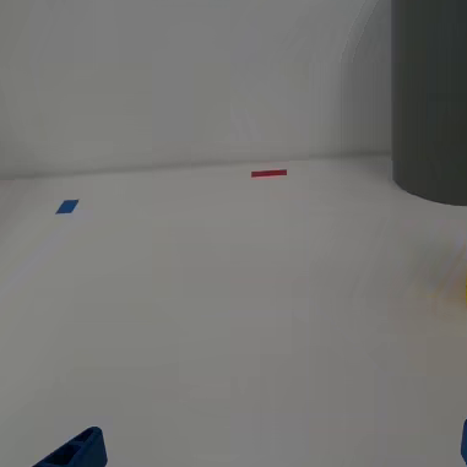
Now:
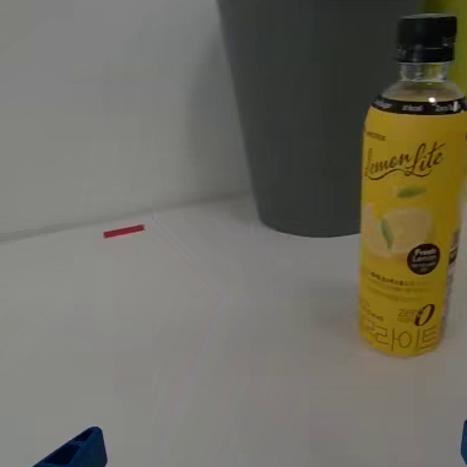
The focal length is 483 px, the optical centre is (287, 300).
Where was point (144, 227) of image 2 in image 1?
[286, 172]
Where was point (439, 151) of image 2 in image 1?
out of view
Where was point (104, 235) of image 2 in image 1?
[251, 175]
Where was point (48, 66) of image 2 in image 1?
[229, 17]
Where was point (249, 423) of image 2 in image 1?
[348, 349]
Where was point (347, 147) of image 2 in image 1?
out of view
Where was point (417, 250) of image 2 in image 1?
out of view
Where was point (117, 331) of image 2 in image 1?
[251, 257]
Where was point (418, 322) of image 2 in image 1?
out of view
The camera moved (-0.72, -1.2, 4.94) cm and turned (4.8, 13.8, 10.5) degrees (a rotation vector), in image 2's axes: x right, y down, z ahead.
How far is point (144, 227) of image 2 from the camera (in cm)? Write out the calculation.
Match in image 1: (286, 172)
Lens distortion: small
Without the rotation = (286, 172) rotated by (-4.8, -13.8, -10.5) degrees = (149, 224)
Parallax in x = 149 - 144 = 5 px, too small to triangulate
Depth by eye: about 56.5 cm
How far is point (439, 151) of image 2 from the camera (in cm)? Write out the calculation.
Match in image 1: out of view, so can't triangulate
Depth by eye: about 25.8 cm
